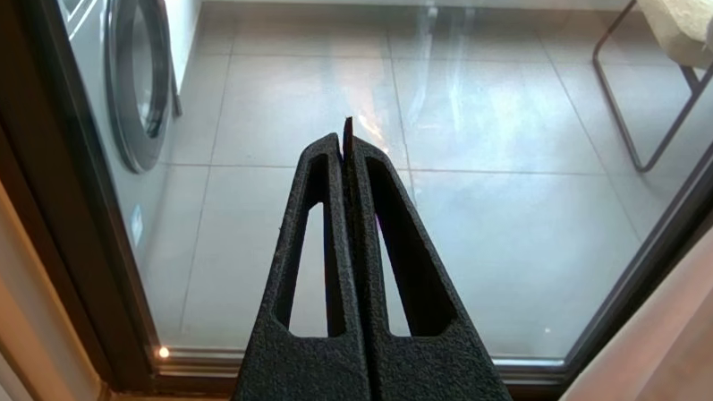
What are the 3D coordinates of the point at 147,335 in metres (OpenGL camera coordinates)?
(-0.354, -0.228, -0.953)

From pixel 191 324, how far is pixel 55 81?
623mm

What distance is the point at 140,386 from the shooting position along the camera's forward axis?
106.2 cm

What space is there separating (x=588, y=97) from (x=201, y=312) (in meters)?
0.72

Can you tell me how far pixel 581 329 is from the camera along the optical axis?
106.1 cm

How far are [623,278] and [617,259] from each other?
56 millimetres

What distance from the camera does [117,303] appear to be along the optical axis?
2.738 feet

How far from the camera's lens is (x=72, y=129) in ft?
1.92

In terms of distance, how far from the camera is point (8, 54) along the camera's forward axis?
1.630 feet

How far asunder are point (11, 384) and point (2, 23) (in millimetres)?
523

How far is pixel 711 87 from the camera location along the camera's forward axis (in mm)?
712

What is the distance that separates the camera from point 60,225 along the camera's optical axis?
0.69 metres

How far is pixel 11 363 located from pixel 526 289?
0.81 m

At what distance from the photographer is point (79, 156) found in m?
0.61

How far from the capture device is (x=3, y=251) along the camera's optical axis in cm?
62.5

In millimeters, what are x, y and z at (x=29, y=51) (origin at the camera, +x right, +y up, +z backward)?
(-298, 136, -499)

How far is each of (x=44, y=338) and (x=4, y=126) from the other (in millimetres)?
335

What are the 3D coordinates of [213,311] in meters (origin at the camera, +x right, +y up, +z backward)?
(-0.263, -0.202, -1.044)
